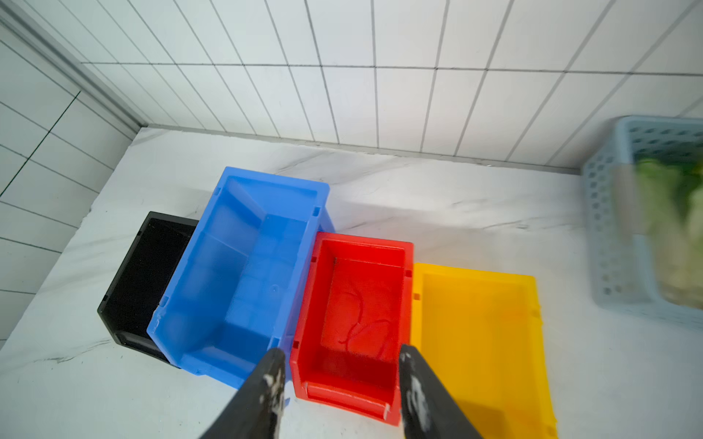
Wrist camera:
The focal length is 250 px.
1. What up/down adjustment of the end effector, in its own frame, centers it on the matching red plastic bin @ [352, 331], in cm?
Shift 18.5 cm down.
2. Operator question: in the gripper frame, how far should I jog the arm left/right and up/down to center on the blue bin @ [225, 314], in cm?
The alignment correction needed for the blue bin @ [225, 314] in gripper coordinates is 17.6 cm to the left and 19.6 cm down.
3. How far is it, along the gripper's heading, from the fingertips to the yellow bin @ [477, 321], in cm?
The yellow bin @ [477, 321]: 16.3 cm.
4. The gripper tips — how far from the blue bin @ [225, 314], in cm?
About 33.5 cm.
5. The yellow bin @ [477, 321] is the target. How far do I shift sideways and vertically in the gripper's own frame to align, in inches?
It's 6.7 in to the right and 6.2 in down.
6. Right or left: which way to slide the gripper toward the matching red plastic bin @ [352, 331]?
The answer is right.
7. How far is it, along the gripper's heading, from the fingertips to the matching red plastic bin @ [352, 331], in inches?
6.7 in forward.
